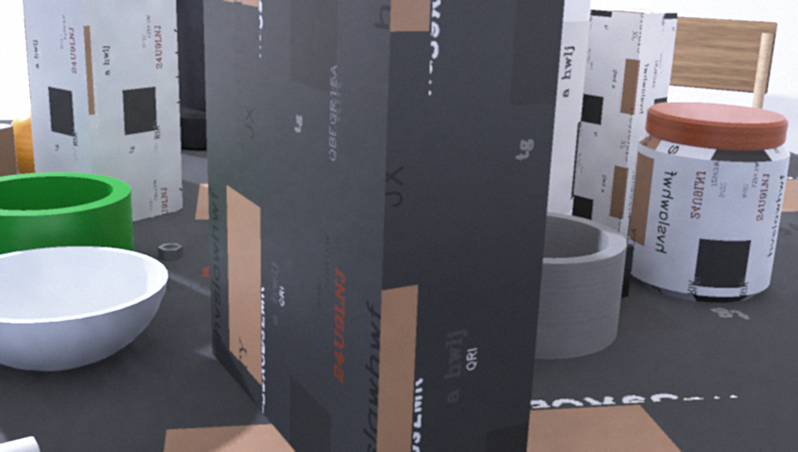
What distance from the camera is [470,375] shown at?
29.6 centimetres

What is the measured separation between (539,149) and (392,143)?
53 millimetres

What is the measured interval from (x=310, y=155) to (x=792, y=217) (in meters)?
0.52

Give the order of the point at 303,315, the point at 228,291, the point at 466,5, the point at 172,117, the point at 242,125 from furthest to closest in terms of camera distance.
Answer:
1. the point at 172,117
2. the point at 228,291
3. the point at 242,125
4. the point at 303,315
5. the point at 466,5

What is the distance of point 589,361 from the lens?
43.7 centimetres

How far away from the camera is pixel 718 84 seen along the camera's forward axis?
2.47 m

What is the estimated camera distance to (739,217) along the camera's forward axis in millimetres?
498

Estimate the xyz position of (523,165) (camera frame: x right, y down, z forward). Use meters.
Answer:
(0.038, -0.019, 0.284)

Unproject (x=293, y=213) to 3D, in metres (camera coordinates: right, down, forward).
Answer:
(-0.037, -0.004, 0.323)

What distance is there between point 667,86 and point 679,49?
2.01 meters

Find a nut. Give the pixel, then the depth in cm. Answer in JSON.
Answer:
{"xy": [170, 251], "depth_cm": 55.3}

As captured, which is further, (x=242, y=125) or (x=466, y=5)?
(x=242, y=125)

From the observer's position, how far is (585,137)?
0.61 metres

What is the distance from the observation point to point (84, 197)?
1.805 ft

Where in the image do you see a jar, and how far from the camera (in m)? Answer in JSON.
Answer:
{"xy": [708, 200], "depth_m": 0.497}

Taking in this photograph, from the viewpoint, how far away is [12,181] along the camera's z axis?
0.54m

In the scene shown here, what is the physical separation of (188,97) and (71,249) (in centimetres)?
42.8

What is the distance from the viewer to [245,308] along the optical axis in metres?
0.38

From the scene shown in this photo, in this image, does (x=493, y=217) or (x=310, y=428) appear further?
(x=310, y=428)
